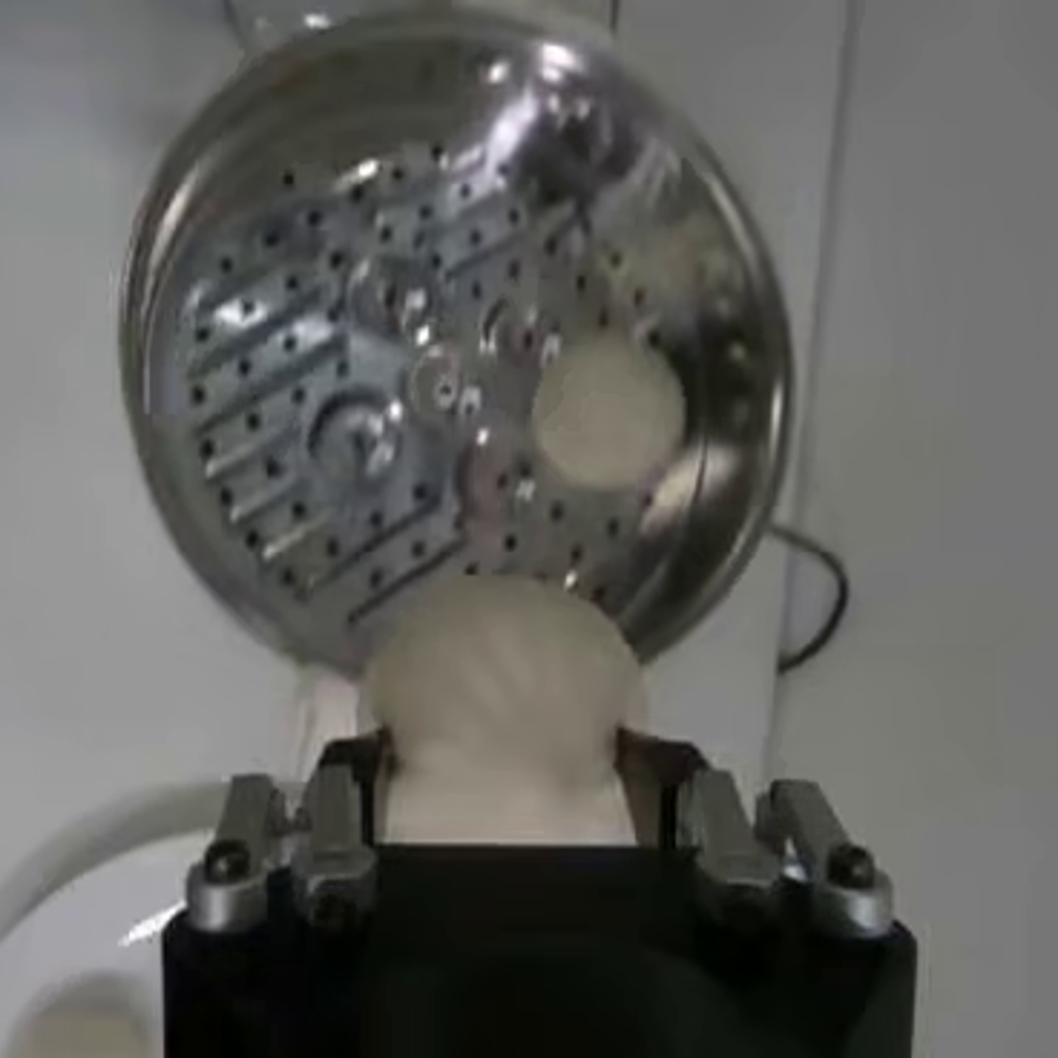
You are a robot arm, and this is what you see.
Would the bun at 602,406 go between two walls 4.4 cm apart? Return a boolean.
false
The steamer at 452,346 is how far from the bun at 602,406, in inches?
Around 3.1 in.
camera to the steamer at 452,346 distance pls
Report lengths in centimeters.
The depth is 46.6 cm.
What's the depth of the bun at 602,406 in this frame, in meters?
Approximately 0.452 m.
